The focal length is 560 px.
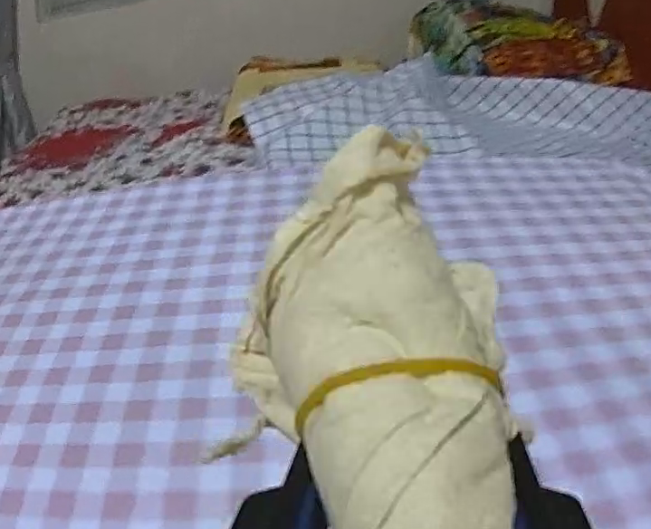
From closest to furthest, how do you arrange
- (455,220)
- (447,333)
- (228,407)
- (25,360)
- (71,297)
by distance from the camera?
(447,333) → (228,407) → (25,360) → (71,297) → (455,220)

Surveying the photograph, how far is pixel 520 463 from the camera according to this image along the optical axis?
9.4 cm

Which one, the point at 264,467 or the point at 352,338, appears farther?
the point at 264,467

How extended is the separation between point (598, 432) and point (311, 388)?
0.160 metres

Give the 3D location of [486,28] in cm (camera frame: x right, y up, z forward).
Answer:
(46.1, 71.9, 151.3)

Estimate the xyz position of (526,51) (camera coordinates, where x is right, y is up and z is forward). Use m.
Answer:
(0.550, 0.618, 1.423)

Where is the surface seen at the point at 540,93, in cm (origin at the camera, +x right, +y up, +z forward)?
(56.4, 47.0, 136.2)

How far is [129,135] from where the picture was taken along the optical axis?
1.508 m

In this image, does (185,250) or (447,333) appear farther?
(185,250)

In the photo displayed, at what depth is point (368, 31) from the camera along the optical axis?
6.817ft

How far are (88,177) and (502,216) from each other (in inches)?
44.29

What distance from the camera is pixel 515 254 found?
1.125 ft

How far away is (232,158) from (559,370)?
1.082 meters

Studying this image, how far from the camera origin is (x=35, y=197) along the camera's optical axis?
3.826ft

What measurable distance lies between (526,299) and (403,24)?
6.696 feet

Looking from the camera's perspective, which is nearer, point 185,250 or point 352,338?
point 352,338

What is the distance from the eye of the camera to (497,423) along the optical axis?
0.097 metres

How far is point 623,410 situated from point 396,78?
115.1 centimetres

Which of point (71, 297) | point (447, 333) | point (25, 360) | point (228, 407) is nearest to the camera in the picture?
point (447, 333)

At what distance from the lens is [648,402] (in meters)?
0.219

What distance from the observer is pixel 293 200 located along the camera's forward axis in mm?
438

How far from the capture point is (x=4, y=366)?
283mm

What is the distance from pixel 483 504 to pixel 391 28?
2.235 m
